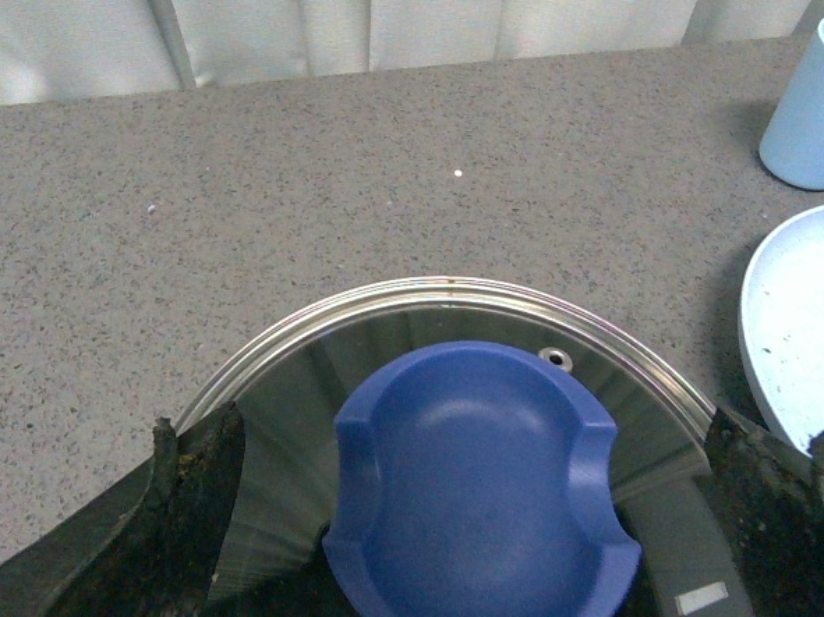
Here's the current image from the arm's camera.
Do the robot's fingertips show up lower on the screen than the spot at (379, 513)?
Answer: no
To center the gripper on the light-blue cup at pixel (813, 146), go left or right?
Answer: right
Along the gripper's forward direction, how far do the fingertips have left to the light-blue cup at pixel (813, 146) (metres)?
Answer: 0.261
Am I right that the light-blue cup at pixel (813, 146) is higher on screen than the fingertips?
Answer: yes
